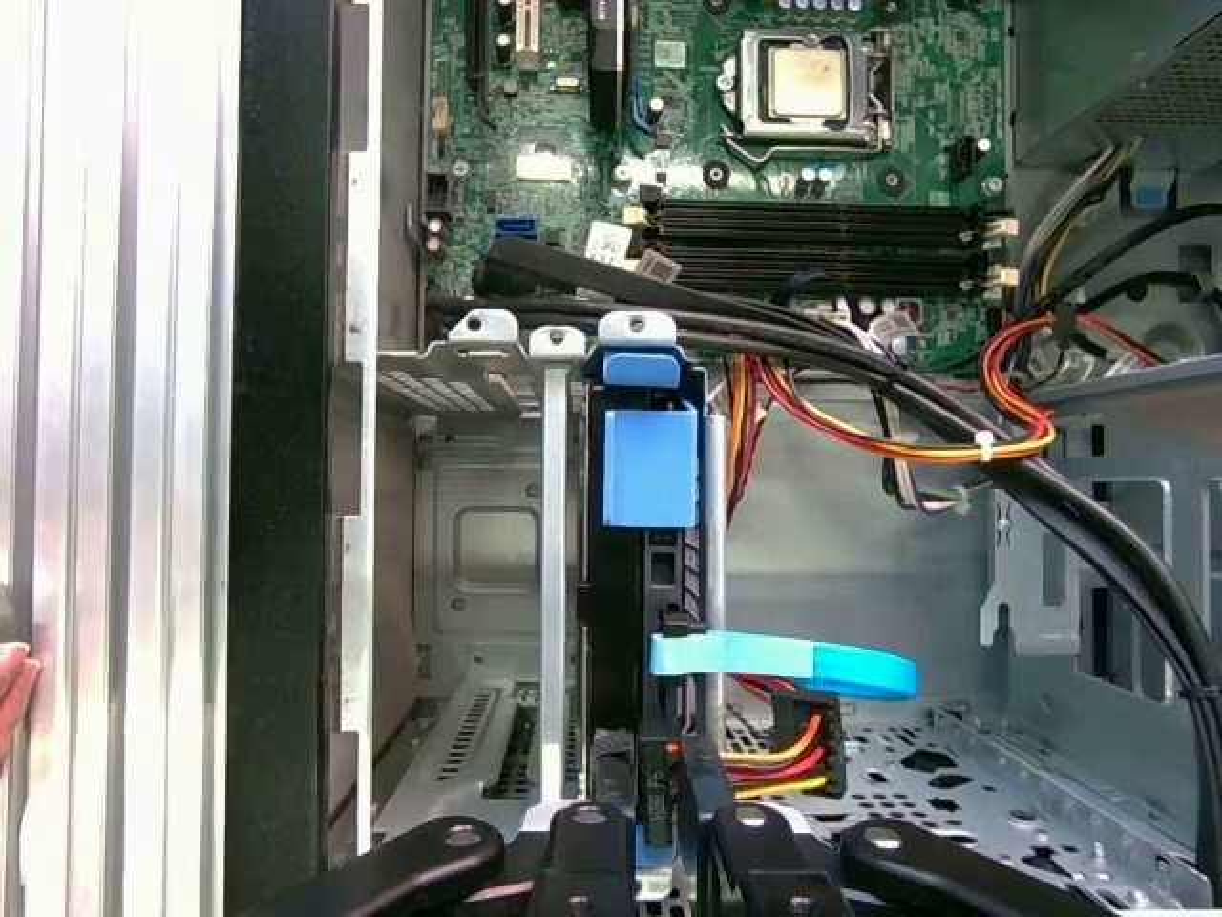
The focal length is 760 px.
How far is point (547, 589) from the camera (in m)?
0.171
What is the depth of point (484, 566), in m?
0.319
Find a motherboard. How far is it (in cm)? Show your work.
Pixel: (804, 151)
Edge pixels: (426, 183), (1005, 183)
Size in the image = 1005 - 426 = 579 px
Physical size ≈ 24.3 cm
Depth = focal length * physical size / size in the image = 760 * 24.3 / 579 = 31.9 cm
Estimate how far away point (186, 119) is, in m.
0.324
